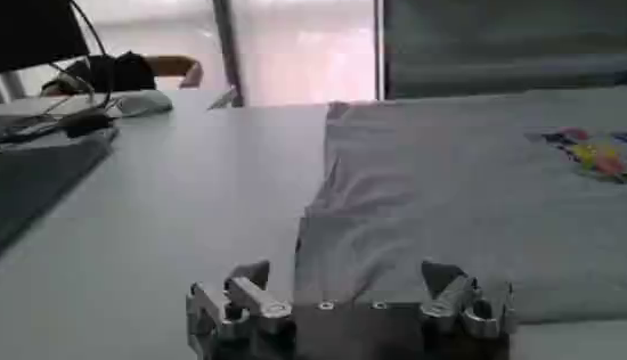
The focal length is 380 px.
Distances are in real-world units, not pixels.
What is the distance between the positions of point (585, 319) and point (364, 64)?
5.286ft

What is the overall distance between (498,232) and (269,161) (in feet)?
0.888

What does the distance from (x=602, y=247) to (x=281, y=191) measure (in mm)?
275

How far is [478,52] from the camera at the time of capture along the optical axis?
1245 mm

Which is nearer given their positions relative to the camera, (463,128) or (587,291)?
(587,291)

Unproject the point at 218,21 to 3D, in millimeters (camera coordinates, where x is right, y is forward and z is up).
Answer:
(-435, 1722, 729)

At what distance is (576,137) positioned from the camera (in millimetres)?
441

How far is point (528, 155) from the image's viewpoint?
410mm

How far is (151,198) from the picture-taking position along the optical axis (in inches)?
15.93

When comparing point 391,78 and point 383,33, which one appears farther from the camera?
point 391,78

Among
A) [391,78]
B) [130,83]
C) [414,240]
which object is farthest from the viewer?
[130,83]

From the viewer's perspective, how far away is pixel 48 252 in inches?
13.01

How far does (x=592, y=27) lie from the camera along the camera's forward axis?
134.5 centimetres

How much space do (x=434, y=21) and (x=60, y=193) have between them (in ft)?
4.468

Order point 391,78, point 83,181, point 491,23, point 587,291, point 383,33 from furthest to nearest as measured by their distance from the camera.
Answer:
point 491,23 > point 391,78 > point 383,33 > point 83,181 > point 587,291

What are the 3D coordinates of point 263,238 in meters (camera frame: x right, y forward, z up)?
(-0.041, 0.318, -0.049)

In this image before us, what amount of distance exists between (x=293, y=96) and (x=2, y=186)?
148.0 centimetres

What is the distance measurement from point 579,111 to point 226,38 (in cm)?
156.8

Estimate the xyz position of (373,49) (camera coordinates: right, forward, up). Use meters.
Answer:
(0.268, 1.668, 0.584)

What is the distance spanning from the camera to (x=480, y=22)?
54.19 inches

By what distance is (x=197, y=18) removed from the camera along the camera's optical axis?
1.756 metres

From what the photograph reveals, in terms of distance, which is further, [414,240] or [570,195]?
[570,195]

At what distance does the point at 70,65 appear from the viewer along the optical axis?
1.543 metres
